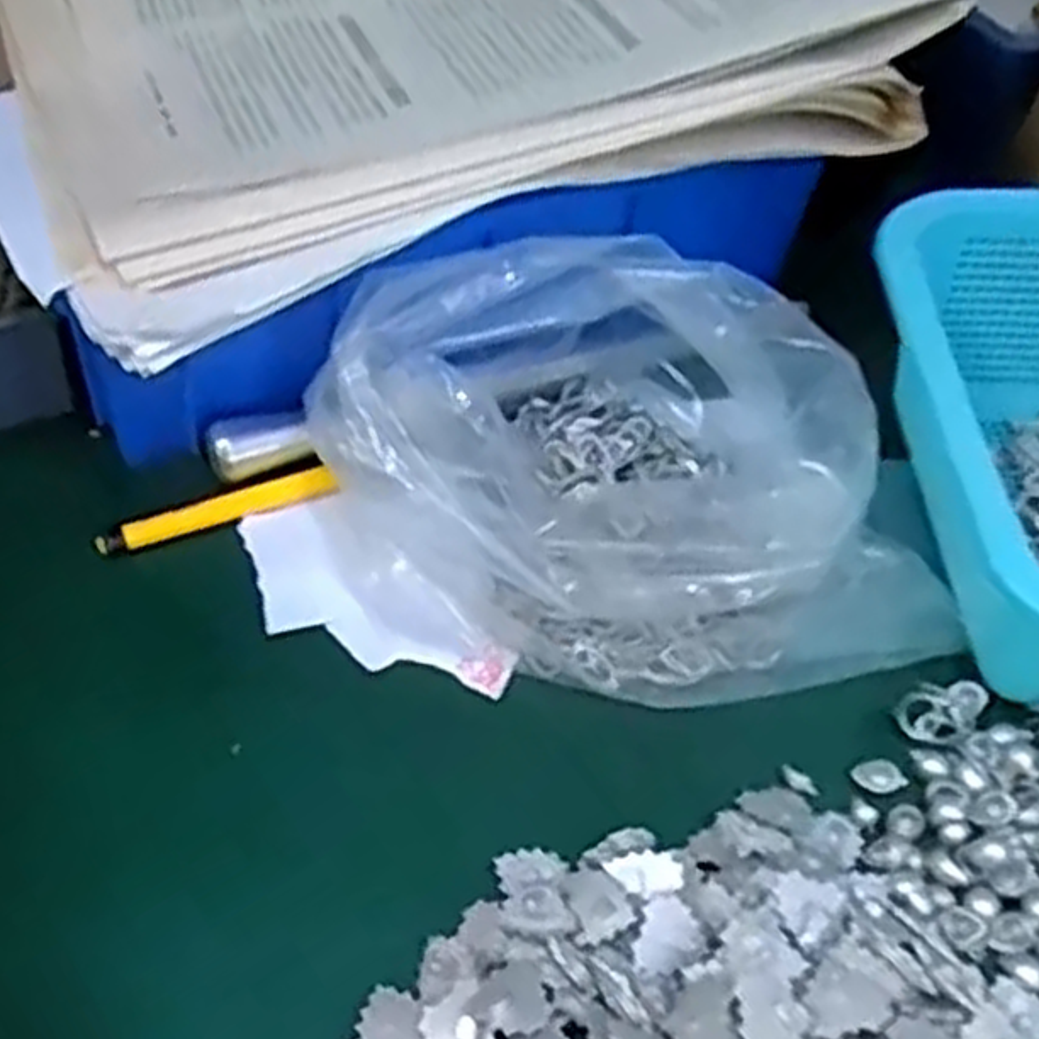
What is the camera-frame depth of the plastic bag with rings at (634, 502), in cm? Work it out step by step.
Edges: (309, 431), (880, 431)
Real span across the view ≈ 17.7 cm
Apparent span = 880 − 309 = 571 px
Focal length ≈ 1210 px
Distance from the camera = focal length × real span ÷ apparent span = 1210 × 17.7 ÷ 571 = 37.5 cm
